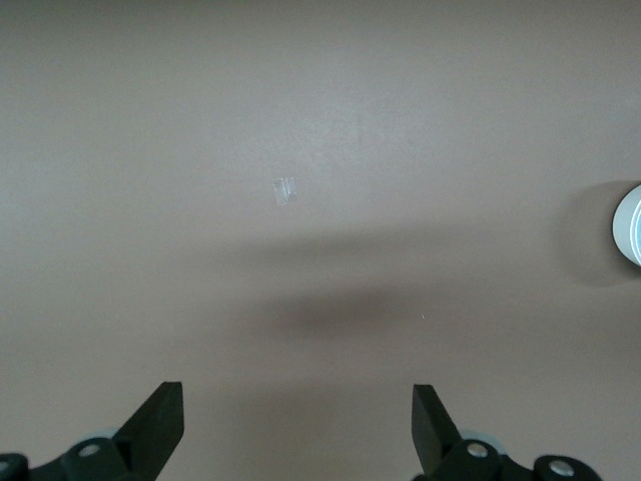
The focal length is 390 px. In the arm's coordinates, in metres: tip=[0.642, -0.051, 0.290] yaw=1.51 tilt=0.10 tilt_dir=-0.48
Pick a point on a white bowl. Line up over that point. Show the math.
White bowl: at (626, 224)
Where the gripper would land: (325, 251)
Offset right in the picture ≈ 0.337 m
Offset up in the picture ≈ 0.030 m
Picture right, in the arm's axes = (cos(yaw), sin(yaw)) = (cos(1.51), sin(1.51)) = (0.061, 0.998)
Picture up, in the arm's axes = (-sin(yaw), cos(yaw)) = (-0.998, 0.061)
Move = offset right × picture right + offset up × picture up = 0.337 × (0.061, 0.998) + 0.030 × (-0.998, 0.061) = (-0.009, 0.338) m
New position = tip + move = (0.642, -0.051) + (-0.009, 0.338) = (0.633, 0.287) m
Distance to move = √((-0.009)² + 0.338²) = 0.338 m
Lined up already (within 0.02 m)? 0.338 ≥ 0.02, so no
